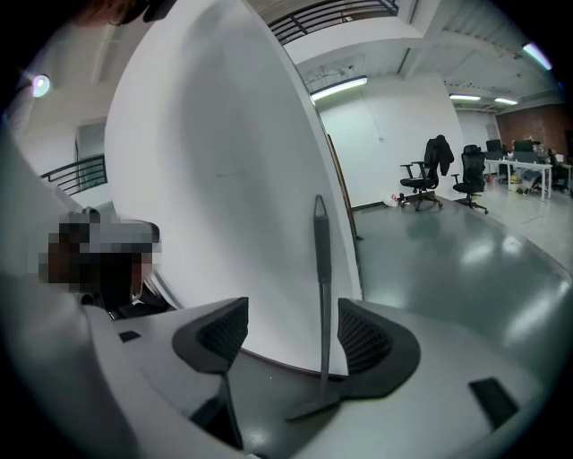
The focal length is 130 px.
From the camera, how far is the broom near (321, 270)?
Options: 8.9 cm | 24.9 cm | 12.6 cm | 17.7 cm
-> 17.7 cm
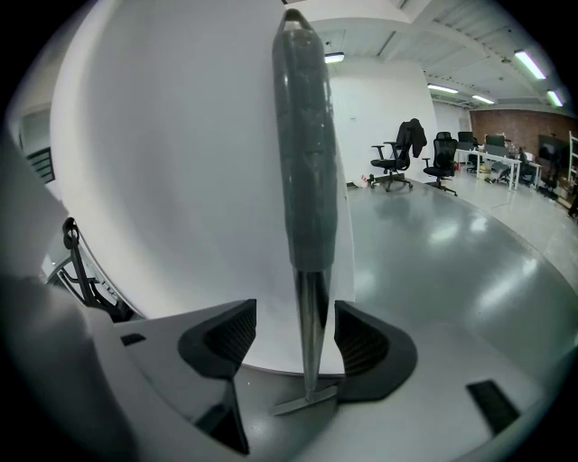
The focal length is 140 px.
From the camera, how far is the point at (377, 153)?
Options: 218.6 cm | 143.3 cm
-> 218.6 cm
